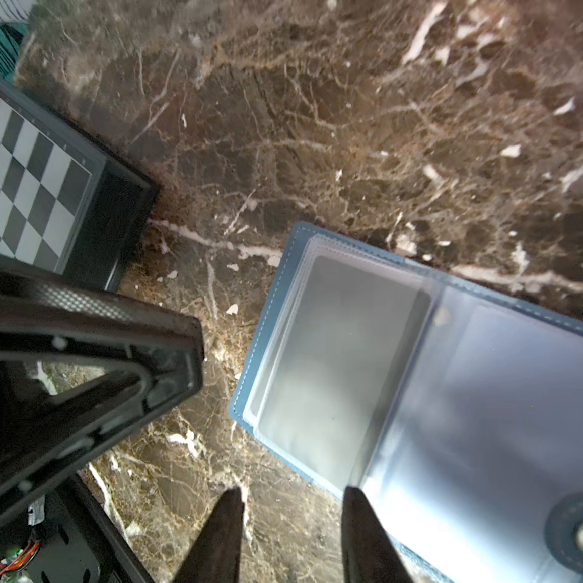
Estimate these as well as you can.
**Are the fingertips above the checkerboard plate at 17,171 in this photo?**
Nope.

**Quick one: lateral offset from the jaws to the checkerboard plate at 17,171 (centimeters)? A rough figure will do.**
Best guess: 20 cm to the left.

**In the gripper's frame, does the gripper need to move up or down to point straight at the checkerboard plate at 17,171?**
Move up.

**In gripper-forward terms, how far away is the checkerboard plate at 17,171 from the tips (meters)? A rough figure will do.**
About 0.22 m along the axis.

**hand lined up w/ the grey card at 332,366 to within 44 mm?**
Yep.

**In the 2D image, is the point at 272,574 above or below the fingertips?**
The point at 272,574 appears below the fingertips in the 2D image.

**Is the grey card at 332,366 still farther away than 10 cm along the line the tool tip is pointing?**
Nope.

